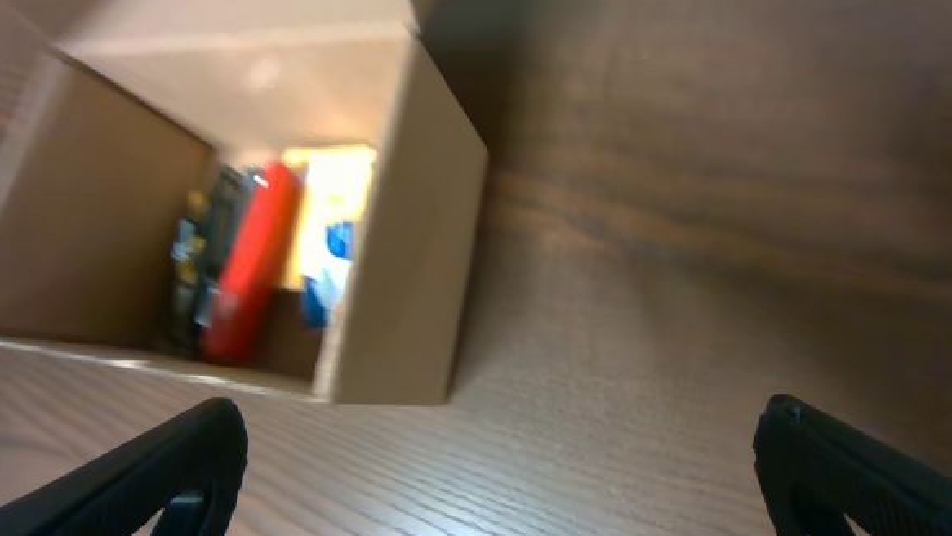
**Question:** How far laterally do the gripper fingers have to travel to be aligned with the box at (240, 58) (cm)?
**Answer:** 11.0 cm left

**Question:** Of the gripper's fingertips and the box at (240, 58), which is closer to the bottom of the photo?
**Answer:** The gripper's fingertips

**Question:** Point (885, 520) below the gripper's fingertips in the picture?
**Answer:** Yes

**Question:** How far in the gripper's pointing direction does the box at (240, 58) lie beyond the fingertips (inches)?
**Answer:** Roughly 6.6 in

